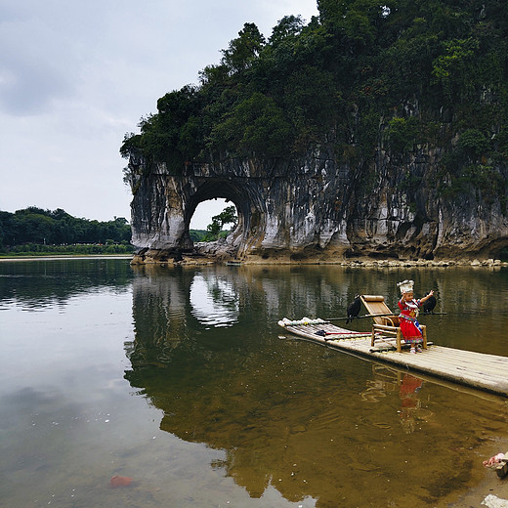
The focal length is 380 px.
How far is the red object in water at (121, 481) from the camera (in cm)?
374.7
